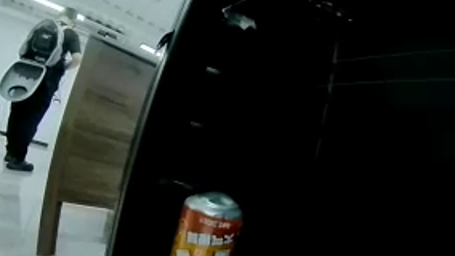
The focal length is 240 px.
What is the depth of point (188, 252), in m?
0.208
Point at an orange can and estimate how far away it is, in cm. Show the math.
Pixel: (212, 220)
Edges: (176, 233), (233, 248)
Apparent size = √((233 − 176)² + (248 − 233)²) = 59 px
Actual size ≈ 5.5 cm
Distance from the camera = focal length × actual size ÷ apparent size = 240 × 5.5 ÷ 59 = 22.4 cm
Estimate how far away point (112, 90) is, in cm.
71.7
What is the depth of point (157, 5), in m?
3.724
